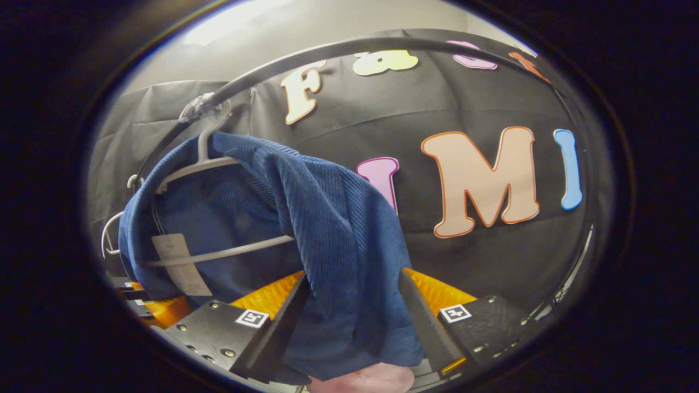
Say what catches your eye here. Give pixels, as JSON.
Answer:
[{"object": "rail", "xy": [306, 54]}, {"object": "paper tag", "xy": [175, 262]}, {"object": "garment", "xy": [338, 240]}, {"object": "white hanger", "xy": [218, 164]}]

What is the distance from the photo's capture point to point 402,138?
426 millimetres

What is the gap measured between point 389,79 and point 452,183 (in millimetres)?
404

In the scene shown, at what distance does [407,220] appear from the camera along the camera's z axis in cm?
46.2

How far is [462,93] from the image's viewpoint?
13.01 inches

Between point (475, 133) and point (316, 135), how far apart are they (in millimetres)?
484

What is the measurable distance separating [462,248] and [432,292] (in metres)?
0.408

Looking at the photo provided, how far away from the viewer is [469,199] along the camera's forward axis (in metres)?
0.376

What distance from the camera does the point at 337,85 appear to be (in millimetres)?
482

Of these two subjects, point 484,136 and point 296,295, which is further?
point 484,136

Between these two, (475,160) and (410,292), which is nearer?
(410,292)

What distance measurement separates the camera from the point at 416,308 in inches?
3.46

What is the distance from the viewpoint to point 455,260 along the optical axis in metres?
0.411

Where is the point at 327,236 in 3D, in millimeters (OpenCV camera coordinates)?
(-17, 28, 118)

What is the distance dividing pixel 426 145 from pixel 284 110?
1.822ft

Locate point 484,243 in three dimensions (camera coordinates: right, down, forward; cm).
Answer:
(37.4, 13.5, 37.0)

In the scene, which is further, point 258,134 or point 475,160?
point 258,134

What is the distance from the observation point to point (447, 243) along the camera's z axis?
421 millimetres
